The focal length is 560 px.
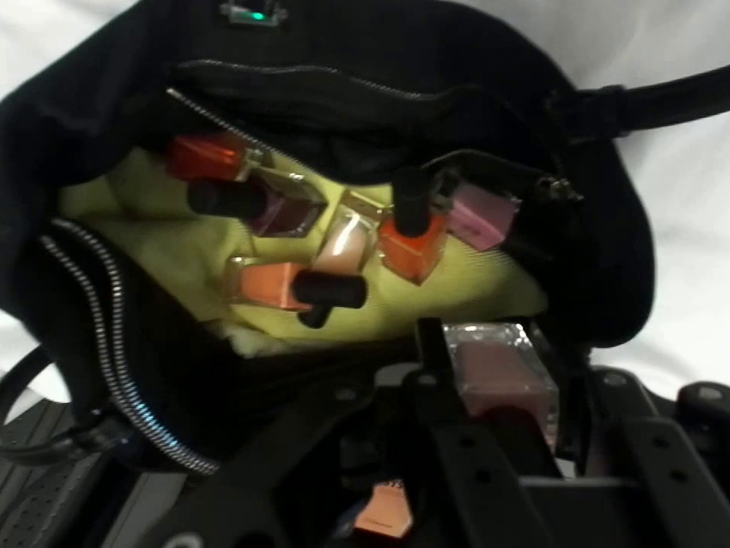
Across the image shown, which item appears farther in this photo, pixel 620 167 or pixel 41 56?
pixel 41 56

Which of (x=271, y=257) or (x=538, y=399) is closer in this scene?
(x=538, y=399)

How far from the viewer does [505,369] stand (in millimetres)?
143

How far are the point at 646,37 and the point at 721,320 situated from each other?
18.6 centimetres

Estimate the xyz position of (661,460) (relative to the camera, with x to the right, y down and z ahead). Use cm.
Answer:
(4.9, 3.1, 9.1)

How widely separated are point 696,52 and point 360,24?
17.7 cm

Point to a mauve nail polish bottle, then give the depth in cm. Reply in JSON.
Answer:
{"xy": [496, 373], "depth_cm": 14.1}

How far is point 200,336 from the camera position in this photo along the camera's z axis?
11.36 inches

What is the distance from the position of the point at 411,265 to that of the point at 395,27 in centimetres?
11.7

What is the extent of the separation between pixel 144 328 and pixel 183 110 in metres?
0.09

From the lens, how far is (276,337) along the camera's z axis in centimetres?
32.7

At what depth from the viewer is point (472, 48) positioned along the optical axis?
0.712ft

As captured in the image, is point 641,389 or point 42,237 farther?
point 42,237

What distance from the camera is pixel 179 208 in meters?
0.30

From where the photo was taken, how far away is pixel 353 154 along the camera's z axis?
276mm

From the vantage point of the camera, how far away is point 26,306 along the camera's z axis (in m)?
0.19

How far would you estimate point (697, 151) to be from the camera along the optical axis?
29.3 centimetres

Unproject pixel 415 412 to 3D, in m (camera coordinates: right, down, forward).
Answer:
(0.010, 0.028, 0.111)
